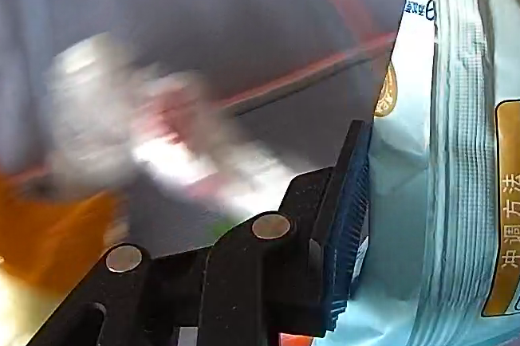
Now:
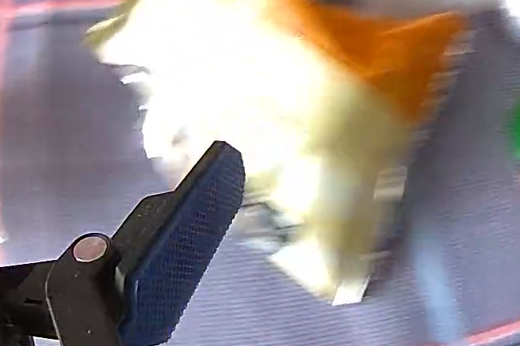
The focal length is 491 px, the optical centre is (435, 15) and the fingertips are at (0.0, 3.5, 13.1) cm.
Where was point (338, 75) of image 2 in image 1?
[12, 283]
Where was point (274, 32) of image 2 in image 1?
out of view
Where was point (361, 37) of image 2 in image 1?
[28, 242]
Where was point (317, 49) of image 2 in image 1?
out of view
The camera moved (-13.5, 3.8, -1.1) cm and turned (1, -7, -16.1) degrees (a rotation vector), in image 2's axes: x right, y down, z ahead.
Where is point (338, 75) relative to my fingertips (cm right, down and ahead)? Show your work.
Same point in image 1: (12, 283)
Lens distortion: too large to triangulate
Depth by eye: about 13.6 cm
Right of the camera = (x - centre x) * depth / focal length = (338 - 435) * 13.6 / 491 = -2.7 cm
Down from the camera = (y - centre y) * depth / focal length = (75 - 15) * 13.6 / 491 = 1.7 cm
Offset = (right, down, depth) - fingertips = (-2.7, 1.7, 13.6) - (0.0, 3.5, 13.1) = (-2.7, -1.8, 0.5) cm
Would the fingertips close on that exact spot? maybe
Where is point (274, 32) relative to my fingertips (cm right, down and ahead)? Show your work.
Same point in image 1: out of view, so can't triangulate
Depth by eye: about 13.6 cm
Right of the camera = (x - centre x) * depth / focal length = (274 - 435) * 13.6 / 491 = -4.5 cm
Down from the camera = (y - centre y) * depth / focal length = (32 - 15) * 13.6 / 491 = 0.5 cm
Offset = (right, down, depth) - fingertips = (-4.5, 0.5, 13.6) - (0.0, 3.5, 13.1) = (-4.5, -3.0, 0.5) cm
Would the fingertips close on that exact spot? no
